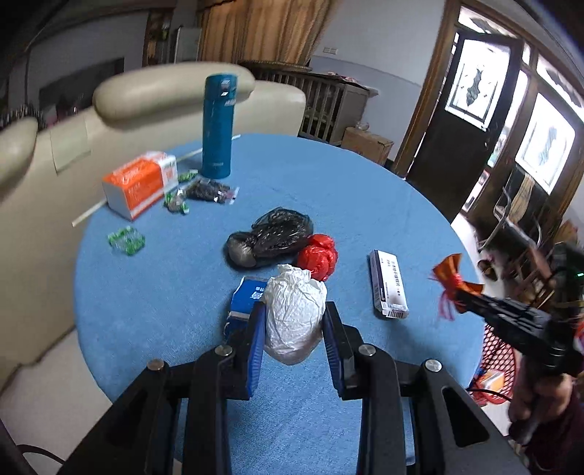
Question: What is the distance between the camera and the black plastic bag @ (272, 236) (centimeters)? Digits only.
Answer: 27.8

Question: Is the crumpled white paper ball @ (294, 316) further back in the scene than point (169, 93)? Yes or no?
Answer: No.

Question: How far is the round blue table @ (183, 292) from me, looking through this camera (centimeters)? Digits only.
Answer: 25.4

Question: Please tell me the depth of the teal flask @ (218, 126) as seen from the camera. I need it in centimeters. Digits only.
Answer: 36.6

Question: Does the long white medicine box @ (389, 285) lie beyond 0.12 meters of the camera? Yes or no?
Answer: Yes.

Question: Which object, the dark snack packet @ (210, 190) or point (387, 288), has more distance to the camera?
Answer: dark snack packet @ (210, 190)

